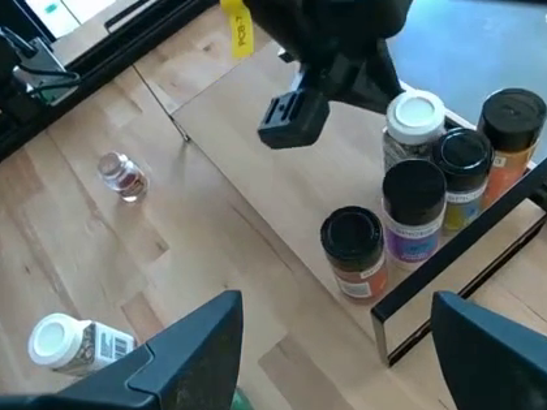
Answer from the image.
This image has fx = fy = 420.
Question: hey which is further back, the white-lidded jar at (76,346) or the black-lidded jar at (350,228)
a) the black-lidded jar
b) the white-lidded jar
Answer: b)

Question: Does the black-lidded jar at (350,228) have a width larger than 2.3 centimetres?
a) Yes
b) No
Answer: a)

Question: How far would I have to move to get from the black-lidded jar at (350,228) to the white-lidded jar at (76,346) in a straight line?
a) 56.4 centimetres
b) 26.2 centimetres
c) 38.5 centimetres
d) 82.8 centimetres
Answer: b)

